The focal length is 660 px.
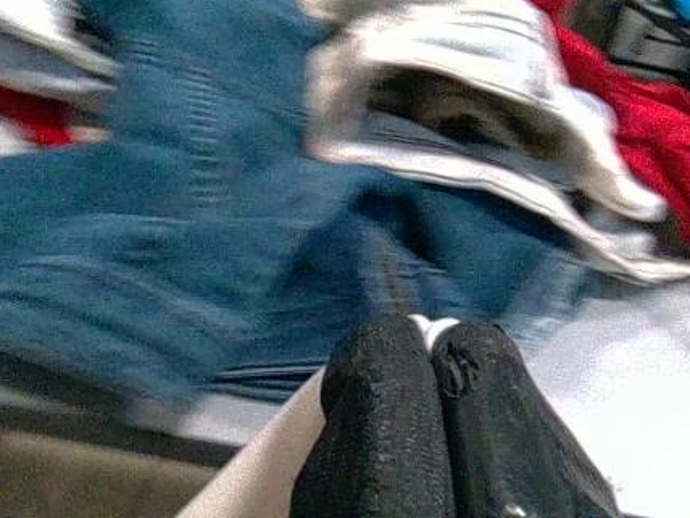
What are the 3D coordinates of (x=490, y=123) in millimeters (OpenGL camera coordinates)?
(74, 68, -333)

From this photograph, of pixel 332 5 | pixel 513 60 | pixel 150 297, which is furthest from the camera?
pixel 332 5

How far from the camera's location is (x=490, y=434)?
0.207ft

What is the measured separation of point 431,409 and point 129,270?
187 millimetres

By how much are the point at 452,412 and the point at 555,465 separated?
0.012 metres

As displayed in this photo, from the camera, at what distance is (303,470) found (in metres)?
0.070

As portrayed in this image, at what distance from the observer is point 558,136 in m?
0.343

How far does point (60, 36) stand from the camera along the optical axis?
1.112ft

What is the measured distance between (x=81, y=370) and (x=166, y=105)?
0.475 ft

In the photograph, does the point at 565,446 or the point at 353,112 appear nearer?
the point at 565,446

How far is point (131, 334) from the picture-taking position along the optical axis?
22.8cm

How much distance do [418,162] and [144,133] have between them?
0.422 feet

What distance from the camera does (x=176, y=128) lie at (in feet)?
1.021

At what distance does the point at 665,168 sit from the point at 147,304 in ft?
1.075

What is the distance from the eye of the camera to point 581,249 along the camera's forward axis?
0.350m

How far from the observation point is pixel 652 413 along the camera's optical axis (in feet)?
0.964

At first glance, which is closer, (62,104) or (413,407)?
(413,407)

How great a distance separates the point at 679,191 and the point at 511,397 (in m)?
0.386

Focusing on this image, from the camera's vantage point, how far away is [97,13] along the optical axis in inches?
13.70

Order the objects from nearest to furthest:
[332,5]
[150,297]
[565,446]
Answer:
1. [565,446]
2. [150,297]
3. [332,5]

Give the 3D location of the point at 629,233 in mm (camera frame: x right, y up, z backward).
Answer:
(179, 16, -405)

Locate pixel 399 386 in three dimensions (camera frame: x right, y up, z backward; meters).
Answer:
(0.006, -0.014, -0.070)
